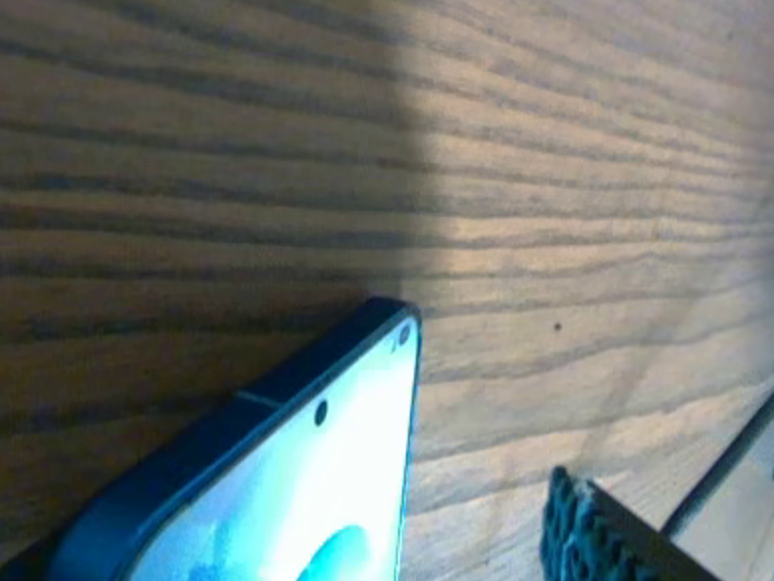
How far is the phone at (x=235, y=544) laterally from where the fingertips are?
1.6 centimeters to the left
